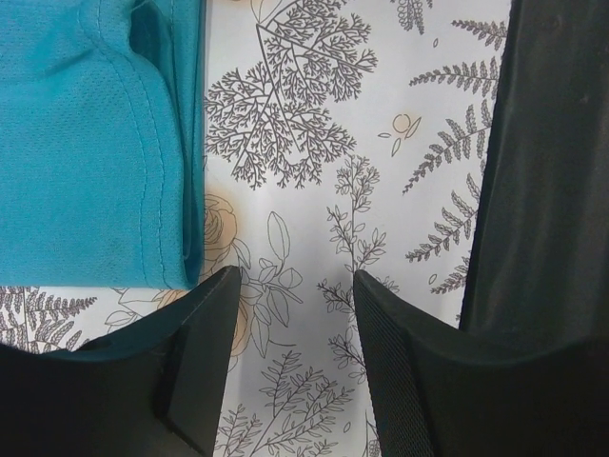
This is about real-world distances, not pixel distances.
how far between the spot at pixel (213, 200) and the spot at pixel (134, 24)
6.9cm.
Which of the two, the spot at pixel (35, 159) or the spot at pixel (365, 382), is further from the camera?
The spot at pixel (365, 382).
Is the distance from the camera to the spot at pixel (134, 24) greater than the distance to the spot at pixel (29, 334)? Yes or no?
No.
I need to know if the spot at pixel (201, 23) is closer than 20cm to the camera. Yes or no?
Yes.
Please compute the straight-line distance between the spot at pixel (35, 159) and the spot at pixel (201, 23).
8.1cm.
